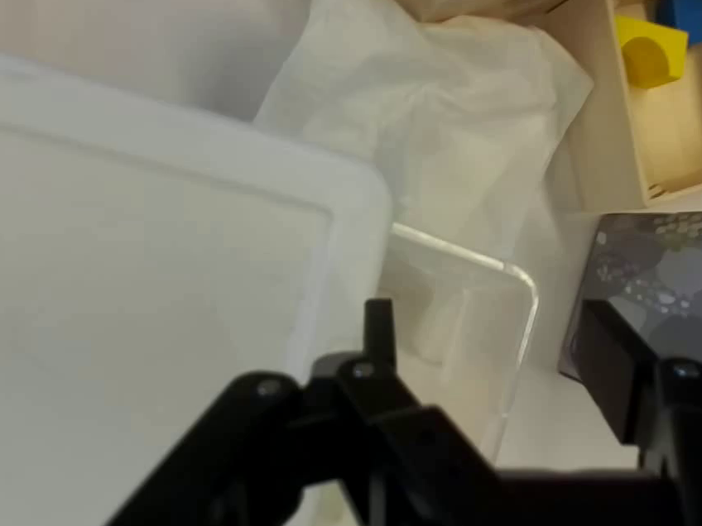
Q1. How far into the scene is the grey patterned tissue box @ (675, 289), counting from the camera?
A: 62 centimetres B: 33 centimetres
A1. B

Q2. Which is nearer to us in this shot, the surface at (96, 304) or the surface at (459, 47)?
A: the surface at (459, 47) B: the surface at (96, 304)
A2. B

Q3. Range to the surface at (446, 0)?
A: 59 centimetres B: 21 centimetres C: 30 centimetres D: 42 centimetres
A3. C

